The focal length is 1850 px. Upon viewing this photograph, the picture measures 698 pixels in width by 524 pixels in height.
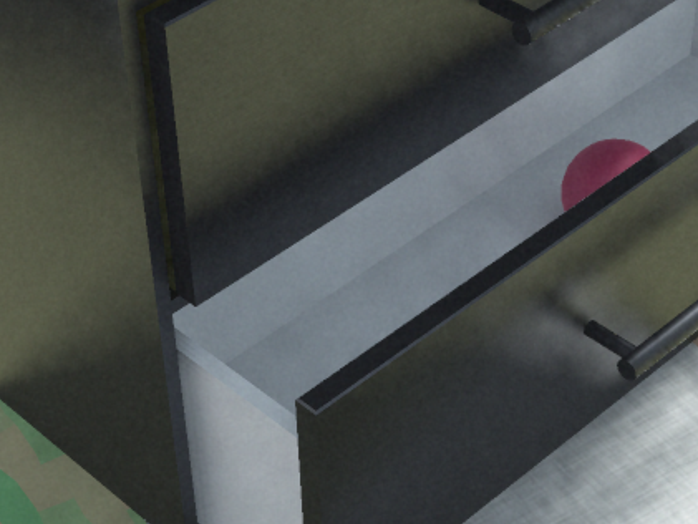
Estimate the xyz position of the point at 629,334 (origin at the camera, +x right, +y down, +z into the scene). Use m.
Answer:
(0.134, 0.034, 0.882)

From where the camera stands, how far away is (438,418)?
2.586 ft

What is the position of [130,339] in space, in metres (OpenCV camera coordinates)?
(-0.093, 0.033, 0.783)

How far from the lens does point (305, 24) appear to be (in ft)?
2.35

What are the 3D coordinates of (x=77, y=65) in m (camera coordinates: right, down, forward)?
(-0.103, -0.074, 0.699)

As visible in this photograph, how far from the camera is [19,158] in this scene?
77.7cm

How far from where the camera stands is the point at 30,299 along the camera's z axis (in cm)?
84.1

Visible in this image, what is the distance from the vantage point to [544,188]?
1.03 meters

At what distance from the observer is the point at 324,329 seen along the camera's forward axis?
95.1 centimetres

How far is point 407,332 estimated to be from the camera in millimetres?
751

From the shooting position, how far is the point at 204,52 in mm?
681

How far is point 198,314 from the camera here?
89.8 centimetres
